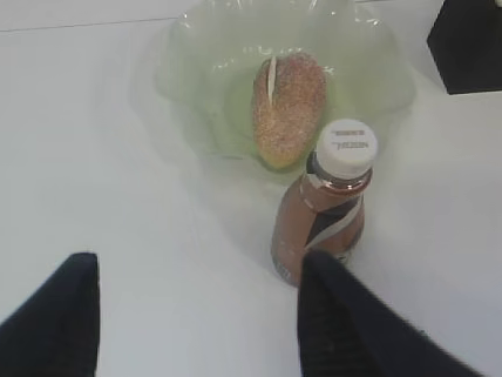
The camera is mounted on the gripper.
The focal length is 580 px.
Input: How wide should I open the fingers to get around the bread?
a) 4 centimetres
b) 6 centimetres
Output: b
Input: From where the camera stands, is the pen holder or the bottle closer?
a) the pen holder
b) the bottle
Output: b
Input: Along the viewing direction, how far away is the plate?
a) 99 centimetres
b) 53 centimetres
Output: b
